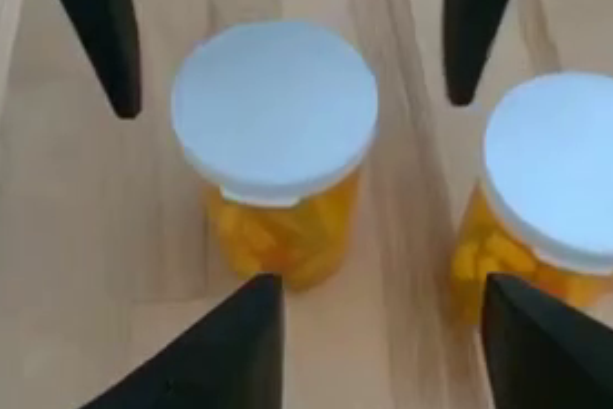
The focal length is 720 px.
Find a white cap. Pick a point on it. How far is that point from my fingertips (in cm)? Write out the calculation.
Where the fingertips would meet: at (382, 300), depth ≈ 10.9 cm
White cap: at (276, 85), depth ≈ 16.0 cm
Forward = object depth − fingertip depth = 16.0 − 10.9 = 5.1 cm
Right of the fingertips ≈ -1.9 cm
Down from the fingertips ≈ -3.9 cm
Total distance = √(forward² + right² + down²) = √(5.1² + (-1.9)² + (-3.9)²) = 6.7 cm
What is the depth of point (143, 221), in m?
0.216
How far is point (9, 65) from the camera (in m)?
0.245
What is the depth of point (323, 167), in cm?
14.9
